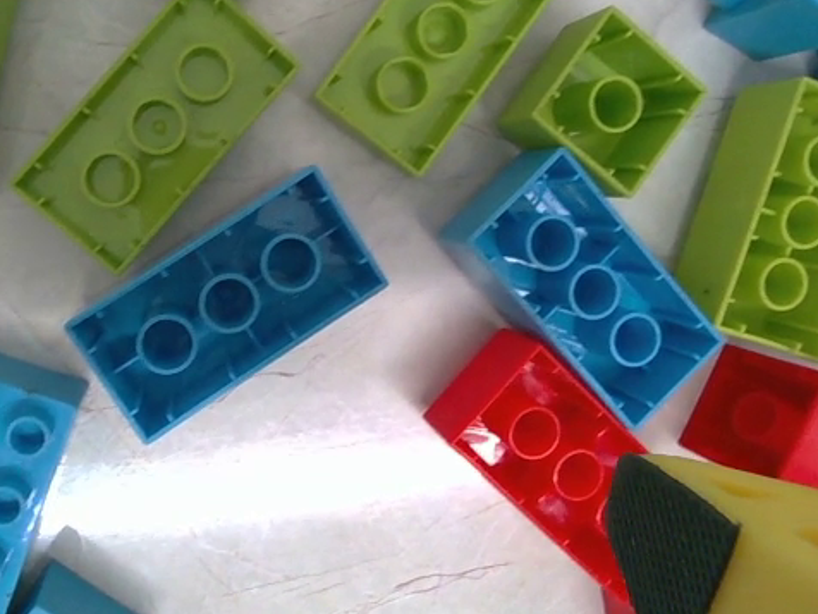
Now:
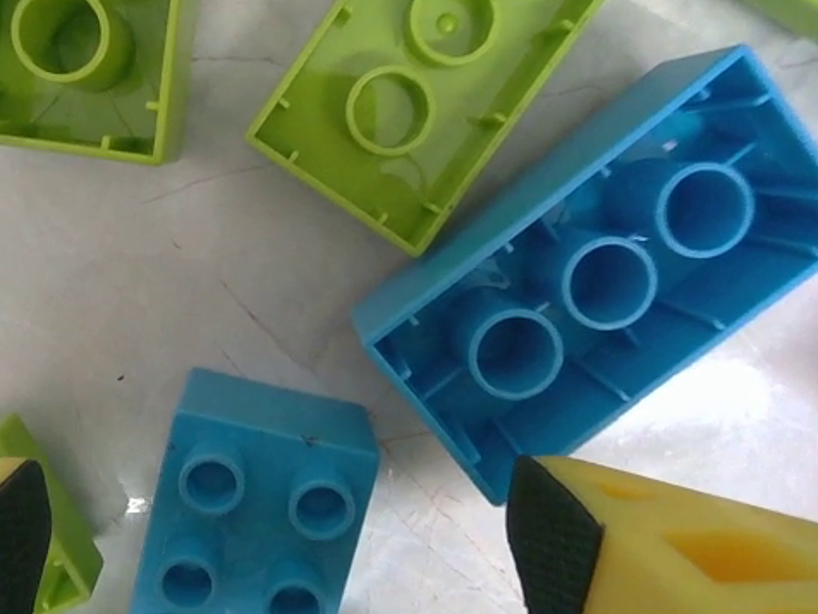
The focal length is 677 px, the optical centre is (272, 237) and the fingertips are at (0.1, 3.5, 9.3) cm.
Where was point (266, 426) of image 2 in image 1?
out of view
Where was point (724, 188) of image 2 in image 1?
[304, 250]
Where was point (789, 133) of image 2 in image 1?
[342, 221]
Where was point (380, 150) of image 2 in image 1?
[101, 203]
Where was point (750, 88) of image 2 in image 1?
[319, 191]
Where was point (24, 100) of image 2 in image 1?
out of view
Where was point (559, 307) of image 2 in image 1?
[199, 315]
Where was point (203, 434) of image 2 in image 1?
out of view
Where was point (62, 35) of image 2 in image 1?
out of view
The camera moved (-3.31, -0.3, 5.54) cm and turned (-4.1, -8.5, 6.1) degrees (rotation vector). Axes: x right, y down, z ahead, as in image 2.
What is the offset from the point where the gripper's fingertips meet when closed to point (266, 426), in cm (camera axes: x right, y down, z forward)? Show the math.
Match in image 1: out of view, so can't triangulate
Estimated depth ≈ 10.0 cm
Right of the camera = (x − centre x) × depth / focal length = (266 − 272) × 10.0 / 677 = -0.1 cm
Down from the camera = (y − centre y) × depth / focal length = (426 − 237) × 10.0 / 677 = 2.8 cm
From the fingertips = (right, down, depth) − fingertips = (-0.1, 2.8, 10.0) − (0.1, 3.5, 9.3) = (-0.2, -0.7, 0.7) cm
Is that point where the fingertips would close? maybe
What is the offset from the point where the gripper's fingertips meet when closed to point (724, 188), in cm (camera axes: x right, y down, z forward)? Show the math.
Match in image 1: (304, 250)
Lens distortion: small
With the camera's turn undone = (304, 250) rotated by (4.1, 8.5, -6.1) degrees = (405, 192)
Disparity in x = 405 − 724 = -319 px
Pixels from centre = 405 − 272 = 133 px
Depth = (focal length × move right − pixels from centre × move ahead) / disparity = (677 × (-3.31) − 133 × 5.54) / (-319) = (-2240.87 − 736.82) / (-319) = -2977.69 / (-319) = 9.3 cm
Right of the camera = (x − centre x) × depth / focal length = (724 − 272) × 9.3 / 677 = 6.2 cm
Down from the camera = (y − centre y) × depth / focal length = (188 − 237) × 9.3 / 677 = -0.7 cm
From the fingertips = (right, down, depth) − fingertips = (6.2, -0.7, 9.3) − (0.1, 3.5, 9.3) = (6.1, -4.2, 0.0) cm
Is that point where the fingertips would close? no
